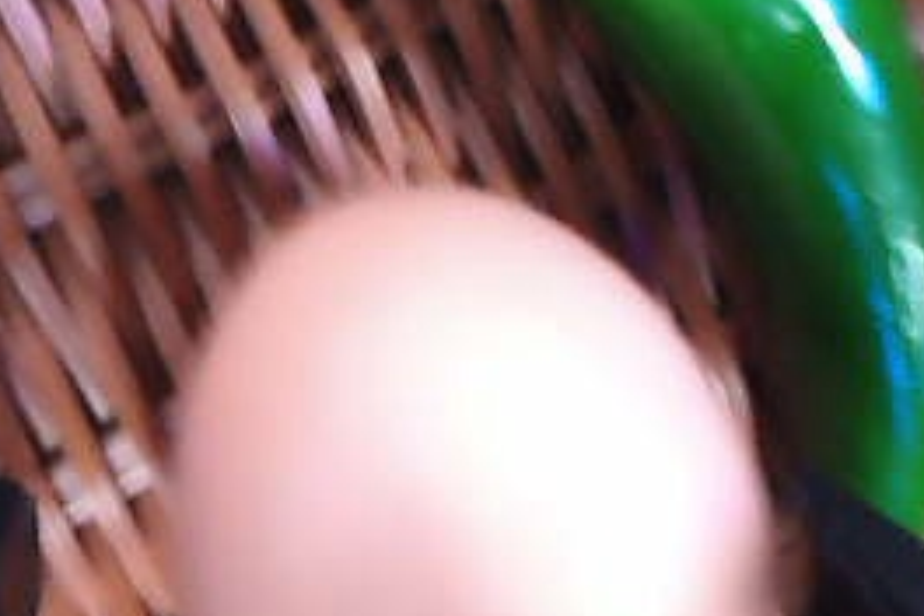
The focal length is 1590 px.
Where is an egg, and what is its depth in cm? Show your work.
Position in the image: (470, 512)
Endpoints: (176, 582), (768, 582)
Size in the image = 768 − 176 = 592 px
Physical size ≈ 4.3 cm
Depth = focal length × physical size / size in the image = 1590 × 4.3 / 592 = 11.5 cm
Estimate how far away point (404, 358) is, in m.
0.11
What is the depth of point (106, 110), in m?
0.14
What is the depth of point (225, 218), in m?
0.14
